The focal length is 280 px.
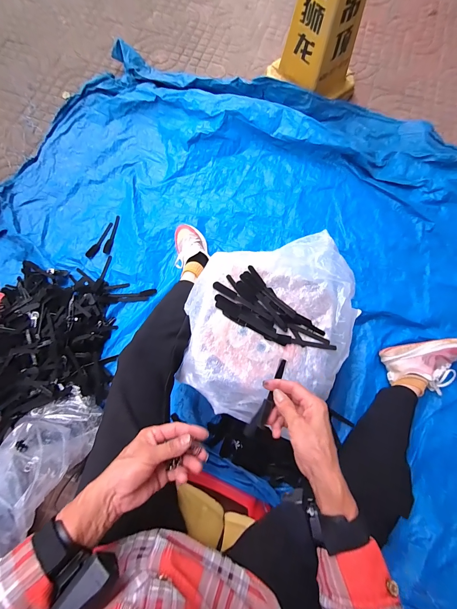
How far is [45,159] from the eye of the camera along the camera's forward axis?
1034mm

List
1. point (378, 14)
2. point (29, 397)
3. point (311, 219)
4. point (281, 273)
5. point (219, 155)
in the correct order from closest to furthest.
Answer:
point (281, 273) → point (29, 397) → point (311, 219) → point (219, 155) → point (378, 14)

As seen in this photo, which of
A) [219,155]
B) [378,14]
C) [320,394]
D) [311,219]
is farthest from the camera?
[378,14]

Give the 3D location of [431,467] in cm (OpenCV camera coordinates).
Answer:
(54.1, 43.3, 74.9)

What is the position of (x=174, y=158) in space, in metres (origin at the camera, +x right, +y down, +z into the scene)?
(-0.197, -0.528, 1.018)

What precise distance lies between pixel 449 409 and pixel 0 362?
1.21 meters

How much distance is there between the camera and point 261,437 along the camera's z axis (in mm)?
738

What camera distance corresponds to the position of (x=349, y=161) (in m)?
1.00

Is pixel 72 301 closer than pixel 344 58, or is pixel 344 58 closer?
pixel 72 301

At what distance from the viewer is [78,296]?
32.18 inches

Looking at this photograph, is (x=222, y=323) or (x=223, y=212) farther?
(x=223, y=212)

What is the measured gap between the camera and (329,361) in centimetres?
56.7

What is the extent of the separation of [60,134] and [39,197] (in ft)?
0.94

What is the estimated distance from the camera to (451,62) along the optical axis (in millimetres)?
1222

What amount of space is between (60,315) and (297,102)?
3.633 feet

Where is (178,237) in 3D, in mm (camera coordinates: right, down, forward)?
(-159, -209, 885)

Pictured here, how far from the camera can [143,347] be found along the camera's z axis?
532mm

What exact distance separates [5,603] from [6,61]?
5.757 feet

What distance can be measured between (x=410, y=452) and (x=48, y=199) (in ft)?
4.54

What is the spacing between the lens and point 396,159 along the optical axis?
1.03m

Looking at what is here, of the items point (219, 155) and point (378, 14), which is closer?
point (219, 155)

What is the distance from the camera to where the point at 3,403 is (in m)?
0.72

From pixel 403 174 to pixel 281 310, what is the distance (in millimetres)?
838
